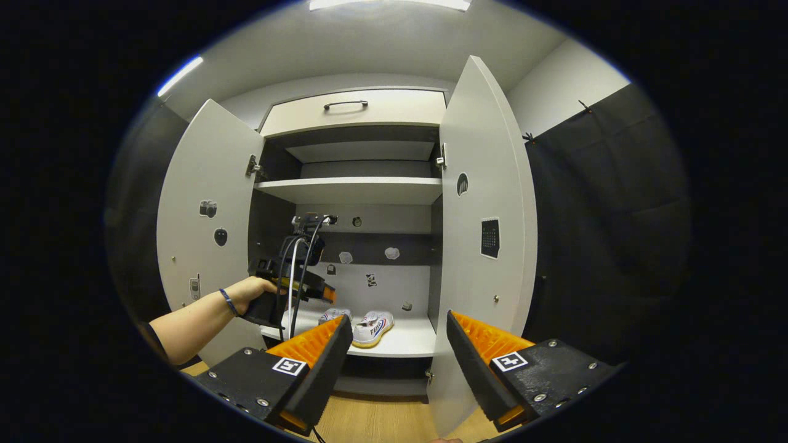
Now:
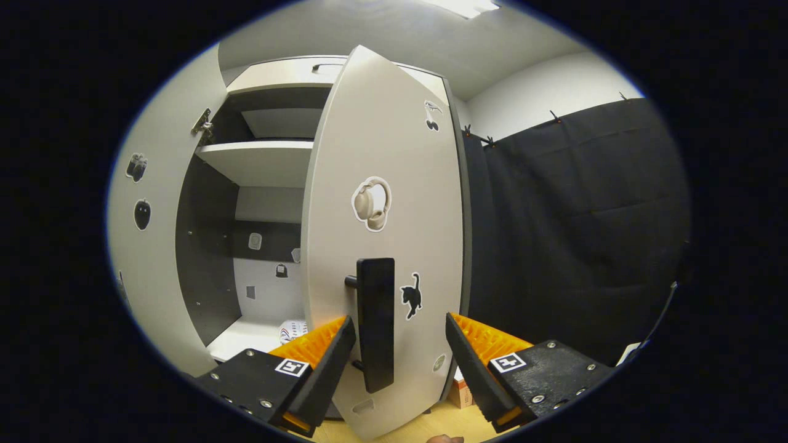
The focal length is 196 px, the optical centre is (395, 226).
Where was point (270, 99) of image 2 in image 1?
[303, 140]
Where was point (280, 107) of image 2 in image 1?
[314, 144]
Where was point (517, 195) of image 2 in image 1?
[559, 194]
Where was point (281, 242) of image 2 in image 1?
[331, 247]
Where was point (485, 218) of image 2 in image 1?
hidden
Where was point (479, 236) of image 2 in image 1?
hidden
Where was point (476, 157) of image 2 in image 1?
hidden
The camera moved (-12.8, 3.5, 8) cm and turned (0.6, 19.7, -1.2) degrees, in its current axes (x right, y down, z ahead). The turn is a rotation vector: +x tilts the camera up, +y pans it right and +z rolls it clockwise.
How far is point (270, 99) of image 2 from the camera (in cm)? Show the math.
Same point in image 1: (303, 140)
Lens distortion: too large to triangulate
Estimated depth: about 28.5 cm
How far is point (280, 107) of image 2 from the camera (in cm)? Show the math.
Same point in image 1: (314, 144)
Lens distortion: too large to triangulate
Estimated depth: about 32.7 cm
